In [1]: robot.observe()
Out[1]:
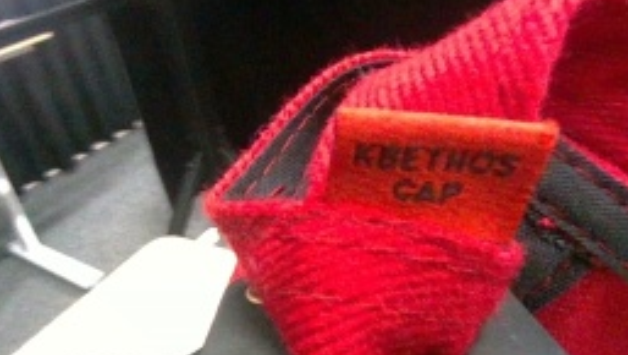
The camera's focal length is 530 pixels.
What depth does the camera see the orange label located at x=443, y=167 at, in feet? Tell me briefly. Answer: Close to 0.2 feet.
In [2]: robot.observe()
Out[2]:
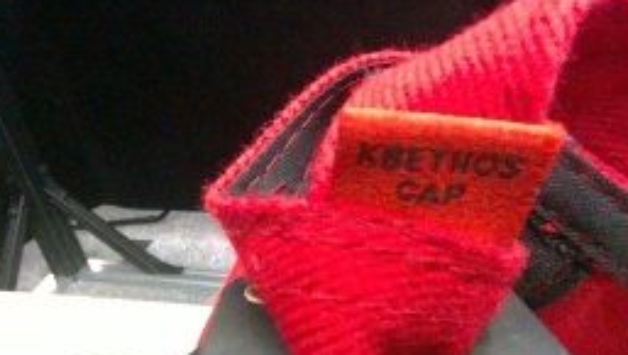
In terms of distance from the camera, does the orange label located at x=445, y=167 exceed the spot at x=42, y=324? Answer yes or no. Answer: no
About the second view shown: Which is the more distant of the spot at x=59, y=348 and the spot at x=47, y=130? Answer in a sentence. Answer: That would be the spot at x=47, y=130.
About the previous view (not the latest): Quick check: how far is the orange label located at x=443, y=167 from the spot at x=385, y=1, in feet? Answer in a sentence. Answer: They're about 4.0 feet apart.
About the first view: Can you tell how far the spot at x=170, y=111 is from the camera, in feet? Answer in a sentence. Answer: That's 5.0 feet.
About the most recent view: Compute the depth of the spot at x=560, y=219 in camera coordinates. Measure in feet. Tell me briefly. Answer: Looks like 0.3 feet.
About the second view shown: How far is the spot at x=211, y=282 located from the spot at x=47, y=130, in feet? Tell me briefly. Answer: About 2.0 feet apart.
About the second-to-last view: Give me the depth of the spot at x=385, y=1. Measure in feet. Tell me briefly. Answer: Around 3.9 feet.
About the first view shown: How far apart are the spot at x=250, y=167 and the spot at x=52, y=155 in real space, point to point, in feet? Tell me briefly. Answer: Around 8.1 feet.
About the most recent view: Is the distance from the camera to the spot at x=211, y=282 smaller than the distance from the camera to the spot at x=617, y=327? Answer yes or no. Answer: no
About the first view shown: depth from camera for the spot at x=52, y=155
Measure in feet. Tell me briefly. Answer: About 7.4 feet from the camera.
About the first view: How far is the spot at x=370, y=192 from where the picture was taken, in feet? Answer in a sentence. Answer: It's 0.2 feet away.
